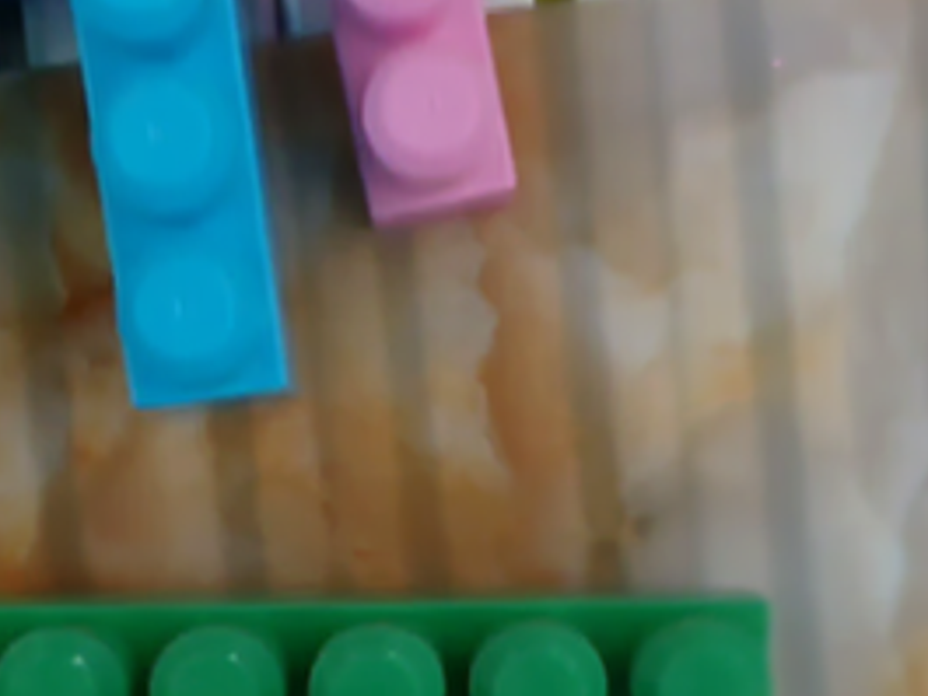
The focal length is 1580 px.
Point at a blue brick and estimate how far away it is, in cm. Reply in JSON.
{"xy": [222, 323], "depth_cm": 29.5}
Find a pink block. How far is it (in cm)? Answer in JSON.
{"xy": [414, 26], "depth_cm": 31.7}
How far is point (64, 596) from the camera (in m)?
0.354
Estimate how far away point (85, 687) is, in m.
0.314
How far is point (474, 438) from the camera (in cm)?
35.1
